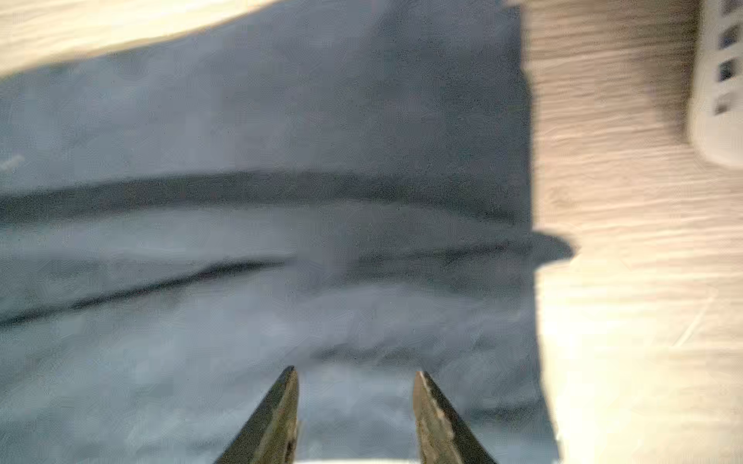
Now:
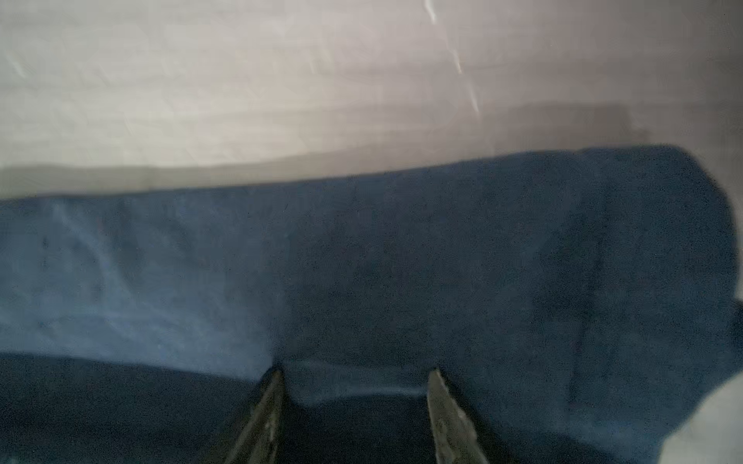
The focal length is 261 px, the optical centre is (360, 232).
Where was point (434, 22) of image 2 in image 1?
out of view
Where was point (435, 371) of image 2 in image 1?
on the gripper
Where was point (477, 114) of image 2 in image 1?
out of view
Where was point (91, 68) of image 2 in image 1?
out of view
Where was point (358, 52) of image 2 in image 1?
out of view
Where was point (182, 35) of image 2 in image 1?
out of view
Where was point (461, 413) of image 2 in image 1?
on the gripper
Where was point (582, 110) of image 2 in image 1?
out of view
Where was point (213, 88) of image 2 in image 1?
out of view
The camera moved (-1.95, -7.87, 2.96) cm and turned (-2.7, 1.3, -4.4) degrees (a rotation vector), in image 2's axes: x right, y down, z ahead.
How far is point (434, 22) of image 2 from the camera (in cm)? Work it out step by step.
In image 1: out of view, so can't triangulate
Depth ≈ 8.1 cm
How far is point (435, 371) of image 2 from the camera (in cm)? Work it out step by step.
In image 1: it moves with the camera, so can't triangulate
Depth ≈ 8.8 cm
